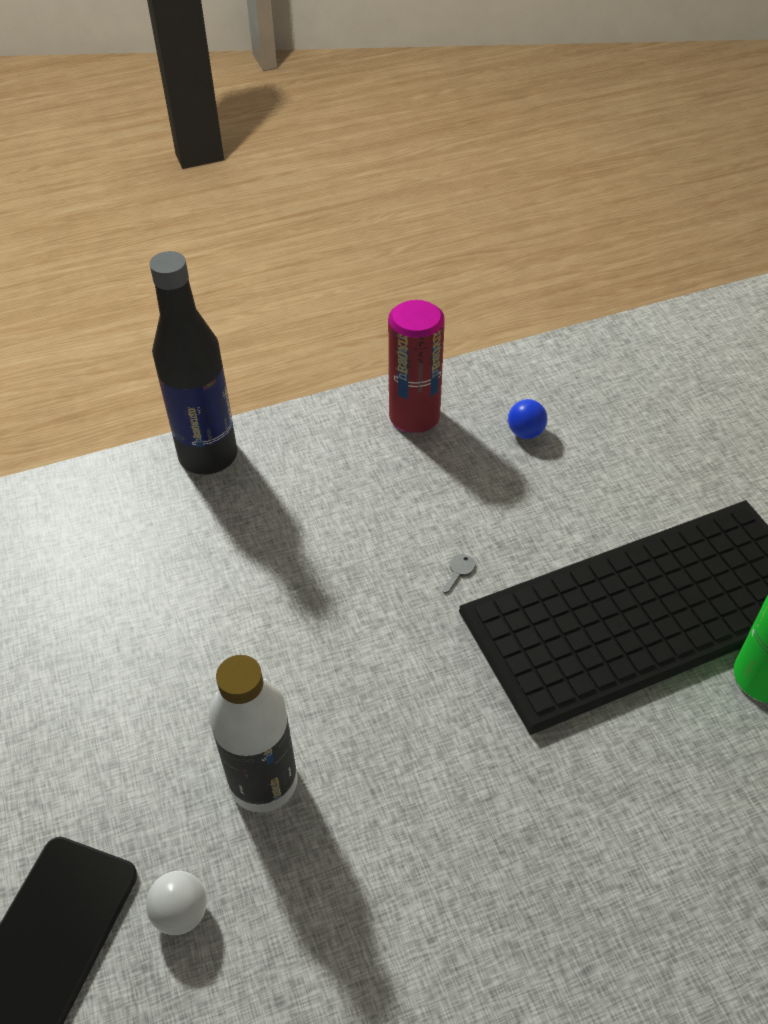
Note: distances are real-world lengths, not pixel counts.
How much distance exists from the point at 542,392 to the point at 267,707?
52.4 centimetres

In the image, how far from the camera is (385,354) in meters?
2.503

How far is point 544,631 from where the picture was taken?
85.3 centimetres

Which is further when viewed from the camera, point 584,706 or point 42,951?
point 584,706

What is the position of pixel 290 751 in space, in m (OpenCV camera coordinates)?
(-0.069, 0.176, 0.740)

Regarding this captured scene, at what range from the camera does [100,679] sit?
847 millimetres

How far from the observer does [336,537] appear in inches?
37.10

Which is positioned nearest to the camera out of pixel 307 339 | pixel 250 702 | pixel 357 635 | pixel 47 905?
pixel 250 702

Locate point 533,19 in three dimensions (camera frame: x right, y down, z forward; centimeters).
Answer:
(51.7, -170.2, 347.6)

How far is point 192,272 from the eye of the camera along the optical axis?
2.724 m

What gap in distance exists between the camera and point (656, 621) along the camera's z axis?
33.94 inches

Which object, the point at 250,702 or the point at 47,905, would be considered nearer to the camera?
the point at 250,702

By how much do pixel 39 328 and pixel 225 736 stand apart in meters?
2.140

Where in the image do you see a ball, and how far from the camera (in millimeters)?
(176, 903), 687 millimeters

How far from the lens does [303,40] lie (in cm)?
351.2

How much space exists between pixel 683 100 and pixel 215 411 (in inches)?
113.75

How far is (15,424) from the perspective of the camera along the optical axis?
7.737 ft

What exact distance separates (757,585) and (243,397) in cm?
170.0
